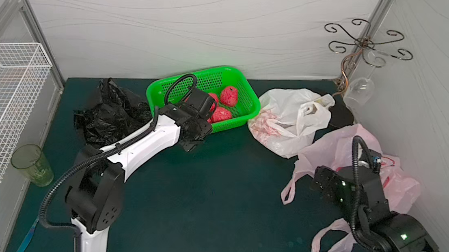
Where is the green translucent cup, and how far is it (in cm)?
(29, 157), 85.7 cm
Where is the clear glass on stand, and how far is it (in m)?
(361, 88), 0.892 m
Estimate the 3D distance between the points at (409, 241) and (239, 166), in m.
0.57
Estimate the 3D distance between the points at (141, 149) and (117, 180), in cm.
8.8
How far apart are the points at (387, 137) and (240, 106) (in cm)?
48.7
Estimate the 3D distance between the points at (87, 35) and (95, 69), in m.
0.18
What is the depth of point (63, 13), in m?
1.02
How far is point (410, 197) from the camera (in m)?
0.87
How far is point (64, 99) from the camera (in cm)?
120.5
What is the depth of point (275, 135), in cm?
100.2
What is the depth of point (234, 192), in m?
0.92
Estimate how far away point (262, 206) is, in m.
0.90
